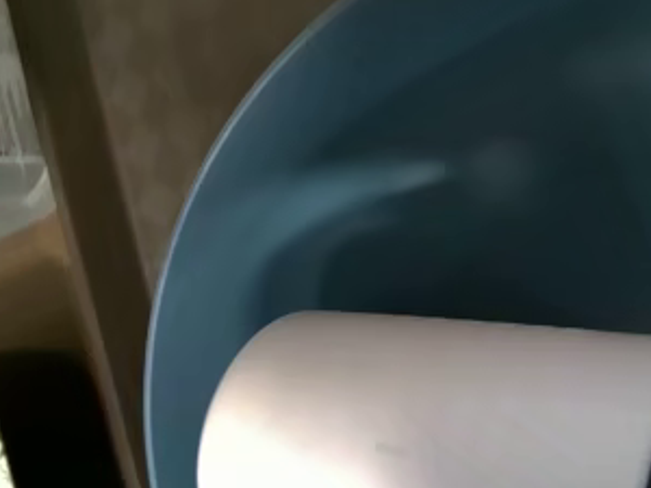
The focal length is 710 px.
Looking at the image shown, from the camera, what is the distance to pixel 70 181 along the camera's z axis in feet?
0.729

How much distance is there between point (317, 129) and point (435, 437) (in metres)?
0.071

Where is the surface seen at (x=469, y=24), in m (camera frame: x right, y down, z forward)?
(0.028, -0.042, 0.136)

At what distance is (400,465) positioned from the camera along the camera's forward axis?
4.09 inches

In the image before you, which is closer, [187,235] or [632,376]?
[632,376]

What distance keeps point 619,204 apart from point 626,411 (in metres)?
0.068

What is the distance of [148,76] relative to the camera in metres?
0.213

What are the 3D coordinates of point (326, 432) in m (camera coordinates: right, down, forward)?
(0.000, 0.030, 0.112)

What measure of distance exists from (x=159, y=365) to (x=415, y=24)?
9.0 cm

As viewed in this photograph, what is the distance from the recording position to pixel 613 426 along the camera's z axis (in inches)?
3.75

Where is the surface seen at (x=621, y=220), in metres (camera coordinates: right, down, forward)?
(0.063, -0.005, 0.152)

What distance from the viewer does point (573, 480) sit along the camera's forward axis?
9.3 cm

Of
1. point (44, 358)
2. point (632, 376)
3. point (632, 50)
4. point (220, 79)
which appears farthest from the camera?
point (44, 358)

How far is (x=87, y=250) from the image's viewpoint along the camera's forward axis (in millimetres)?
222

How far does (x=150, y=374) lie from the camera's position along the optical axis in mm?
156

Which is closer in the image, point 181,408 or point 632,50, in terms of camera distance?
point 632,50

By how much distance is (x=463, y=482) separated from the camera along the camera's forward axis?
0.325 feet

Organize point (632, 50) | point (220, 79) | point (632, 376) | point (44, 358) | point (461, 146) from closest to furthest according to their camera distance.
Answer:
point (632, 376), point (632, 50), point (461, 146), point (220, 79), point (44, 358)

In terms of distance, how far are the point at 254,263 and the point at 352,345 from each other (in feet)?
0.147

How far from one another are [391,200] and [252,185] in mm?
34

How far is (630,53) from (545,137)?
24 millimetres

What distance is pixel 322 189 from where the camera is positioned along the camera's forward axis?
0.160 metres

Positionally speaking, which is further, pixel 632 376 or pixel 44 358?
pixel 44 358
